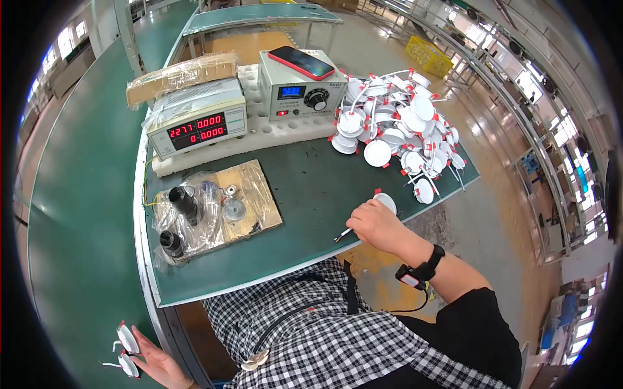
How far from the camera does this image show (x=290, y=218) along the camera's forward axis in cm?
43.0

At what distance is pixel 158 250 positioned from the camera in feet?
0.961

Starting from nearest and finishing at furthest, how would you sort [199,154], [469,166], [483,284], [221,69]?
[483,284]
[221,69]
[199,154]
[469,166]

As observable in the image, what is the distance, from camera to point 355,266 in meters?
1.169

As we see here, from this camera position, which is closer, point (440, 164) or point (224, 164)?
point (224, 164)

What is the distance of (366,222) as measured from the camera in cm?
37.4

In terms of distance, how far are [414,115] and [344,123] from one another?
185 mm

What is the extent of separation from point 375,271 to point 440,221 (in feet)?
2.565

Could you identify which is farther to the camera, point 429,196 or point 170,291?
point 429,196

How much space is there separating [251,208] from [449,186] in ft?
2.094

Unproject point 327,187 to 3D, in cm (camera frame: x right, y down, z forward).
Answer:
(2.2, -1.8, 48.4)

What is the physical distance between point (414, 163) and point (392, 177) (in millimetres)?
82

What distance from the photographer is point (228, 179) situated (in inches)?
16.31

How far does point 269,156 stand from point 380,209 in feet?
0.958

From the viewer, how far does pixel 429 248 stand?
322 mm

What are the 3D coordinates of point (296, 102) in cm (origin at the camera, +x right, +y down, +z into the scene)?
(-5.5, -22.9, 45.2)

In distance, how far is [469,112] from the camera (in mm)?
2782

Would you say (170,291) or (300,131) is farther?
(300,131)

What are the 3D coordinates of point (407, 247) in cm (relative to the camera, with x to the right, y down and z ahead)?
(16.4, 9.7, 33.2)

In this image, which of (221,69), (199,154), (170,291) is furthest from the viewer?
(199,154)

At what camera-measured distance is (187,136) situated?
32.7cm

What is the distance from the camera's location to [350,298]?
1.231 ft

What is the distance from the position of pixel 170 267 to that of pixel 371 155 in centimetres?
56.7
